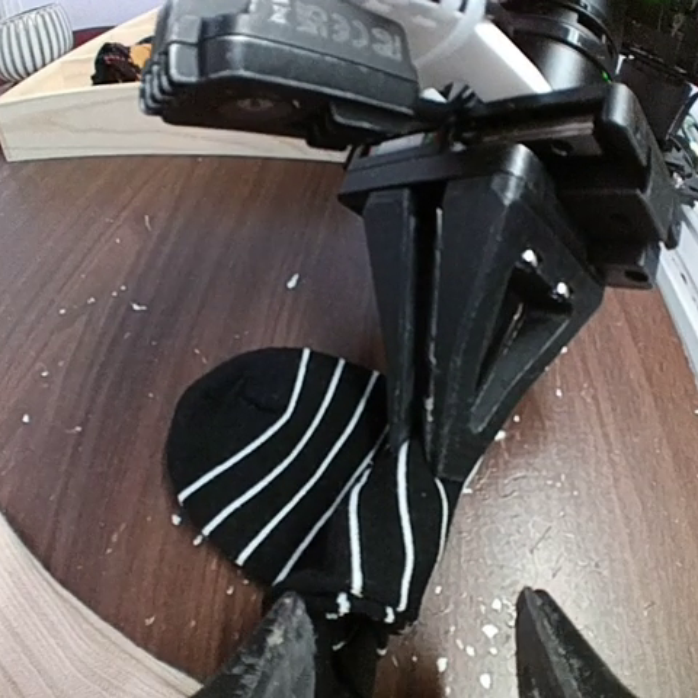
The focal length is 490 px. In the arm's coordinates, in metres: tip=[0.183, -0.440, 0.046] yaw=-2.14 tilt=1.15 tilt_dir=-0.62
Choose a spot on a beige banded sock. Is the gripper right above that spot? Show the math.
Beige banded sock: pixel (77, 655)
Spot straight below the gripper: (412, 614)
Error right in the picture ≈ -0.087 m
Error up in the picture ≈ -0.020 m
Picture right, in the arm's axes = (cos(yaw), sin(yaw)) = (cos(-2.14), sin(-2.14)) = (-0.539, -0.842)
Picture up, in the arm's axes = (-sin(yaw), cos(yaw)) = (0.842, -0.539)
Move = error right × picture right + error up × picture up = -0.087 × (-0.539, -0.842) + (-0.020) × (0.842, -0.539) = (0.030, 0.084) m
New position = tip + move = (0.183, -0.440) + (0.030, 0.084) = (0.213, -0.356) m
Distance to move = √(0.030² + 0.084²) = 0.089 m
Lined up (within 0.02 m)? 0.089 ≥ 0.02, so no
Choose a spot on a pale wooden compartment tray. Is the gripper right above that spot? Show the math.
Pale wooden compartment tray: pixel (54, 115)
Spot straight below the gripper: (412, 614)
Error right in the picture ≈ -0.240 m
Error up in the picture ≈ 0.256 m
Picture right, in the arm's axes = (cos(yaw), sin(yaw)) = (cos(-2.14), sin(-2.14)) = (-0.539, -0.842)
Picture up, in the arm's axes = (-sin(yaw), cos(yaw)) = (0.842, -0.539)
Move = error right × picture right + error up × picture up = -0.240 × (-0.539, -0.842) + 0.256 × (0.842, -0.539) = (0.345, 0.064) m
New position = tip + move = (0.183, -0.440) + (0.345, 0.064) = (0.528, -0.376) m
Distance to move = √(0.345² + 0.064²) = 0.351 m
Lined up (within 0.02 m)? 0.351 ≥ 0.02, so no
